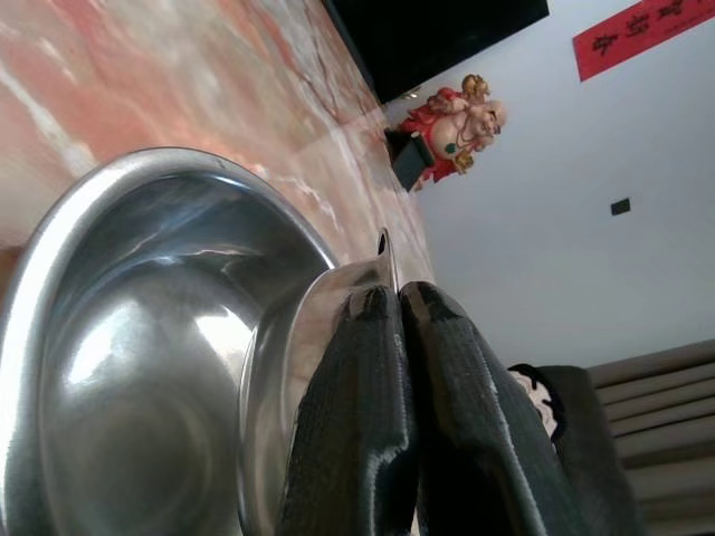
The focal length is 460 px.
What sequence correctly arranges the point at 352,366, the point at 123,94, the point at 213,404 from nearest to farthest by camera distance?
the point at 352,366, the point at 213,404, the point at 123,94

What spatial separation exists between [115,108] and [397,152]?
59.5 cm

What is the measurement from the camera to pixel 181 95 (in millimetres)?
253

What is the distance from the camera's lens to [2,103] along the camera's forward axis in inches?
5.90

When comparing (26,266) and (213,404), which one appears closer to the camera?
(26,266)

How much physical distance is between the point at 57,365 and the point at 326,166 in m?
0.35

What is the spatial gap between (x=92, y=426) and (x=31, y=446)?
5.1 cm

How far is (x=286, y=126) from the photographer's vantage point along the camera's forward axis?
38.3cm

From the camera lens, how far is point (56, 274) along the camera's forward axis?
0.295 ft

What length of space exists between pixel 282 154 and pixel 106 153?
17.8 centimetres

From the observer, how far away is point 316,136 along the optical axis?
0.45 m

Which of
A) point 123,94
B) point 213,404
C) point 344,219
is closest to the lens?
point 213,404

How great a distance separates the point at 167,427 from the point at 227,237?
0.07 metres

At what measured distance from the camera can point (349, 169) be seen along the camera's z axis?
51.1 centimetres

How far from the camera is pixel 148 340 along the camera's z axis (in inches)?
5.73

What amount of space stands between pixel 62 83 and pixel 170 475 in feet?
0.51

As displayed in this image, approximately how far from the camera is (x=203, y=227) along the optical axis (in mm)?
165

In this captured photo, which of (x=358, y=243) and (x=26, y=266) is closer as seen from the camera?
(x=26, y=266)

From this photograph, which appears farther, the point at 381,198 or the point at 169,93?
the point at 381,198

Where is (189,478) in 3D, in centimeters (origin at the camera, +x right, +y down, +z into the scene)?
(-5.4, 6.6, 14.1)

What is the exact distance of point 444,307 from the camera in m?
0.08

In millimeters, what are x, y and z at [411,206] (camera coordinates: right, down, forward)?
(86, -108, 781)

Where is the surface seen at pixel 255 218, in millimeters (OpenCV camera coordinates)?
(-41, -20, 177)
